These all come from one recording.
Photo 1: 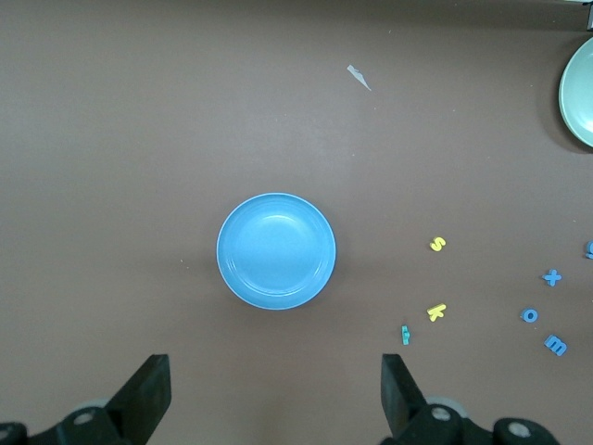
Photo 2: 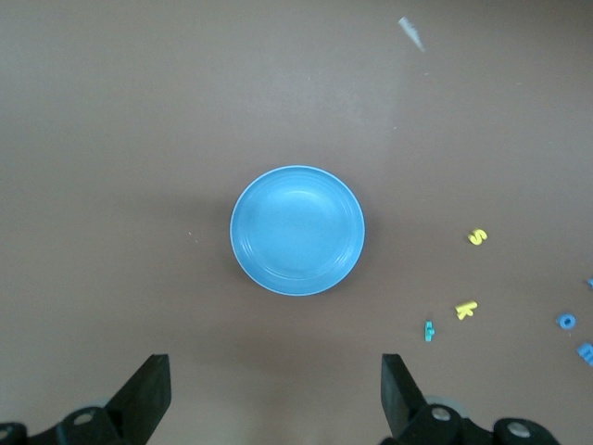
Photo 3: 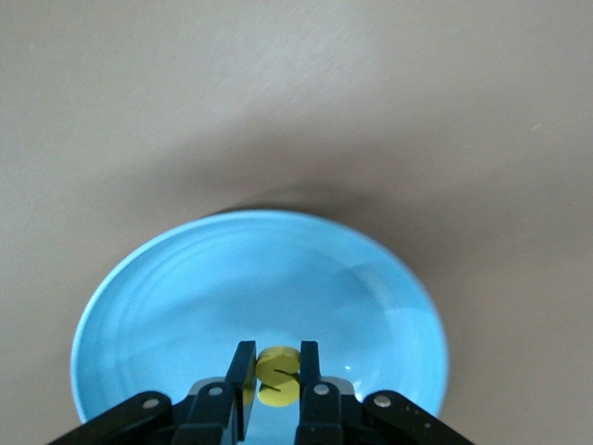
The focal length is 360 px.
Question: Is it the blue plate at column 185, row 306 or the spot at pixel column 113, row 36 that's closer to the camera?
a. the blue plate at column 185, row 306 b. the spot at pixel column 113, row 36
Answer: b

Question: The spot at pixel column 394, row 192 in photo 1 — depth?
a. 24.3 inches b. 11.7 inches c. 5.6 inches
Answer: a

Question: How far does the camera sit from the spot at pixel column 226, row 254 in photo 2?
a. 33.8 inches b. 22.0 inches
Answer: b

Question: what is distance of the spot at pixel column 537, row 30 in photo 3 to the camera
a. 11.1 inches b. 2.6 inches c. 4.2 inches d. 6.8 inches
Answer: d

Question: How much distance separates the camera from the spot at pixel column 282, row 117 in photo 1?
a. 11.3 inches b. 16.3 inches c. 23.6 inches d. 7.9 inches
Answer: c

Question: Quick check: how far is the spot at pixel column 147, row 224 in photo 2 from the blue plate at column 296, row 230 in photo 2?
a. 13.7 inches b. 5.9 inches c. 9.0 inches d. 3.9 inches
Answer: c

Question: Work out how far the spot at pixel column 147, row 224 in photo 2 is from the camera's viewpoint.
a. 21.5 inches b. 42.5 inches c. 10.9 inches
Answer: a

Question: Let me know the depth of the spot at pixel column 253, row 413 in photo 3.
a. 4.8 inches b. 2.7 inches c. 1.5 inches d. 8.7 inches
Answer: d

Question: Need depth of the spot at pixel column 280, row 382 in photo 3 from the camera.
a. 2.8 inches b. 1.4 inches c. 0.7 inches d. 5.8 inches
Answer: d

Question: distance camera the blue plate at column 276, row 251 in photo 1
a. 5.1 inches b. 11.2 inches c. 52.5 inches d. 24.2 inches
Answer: d

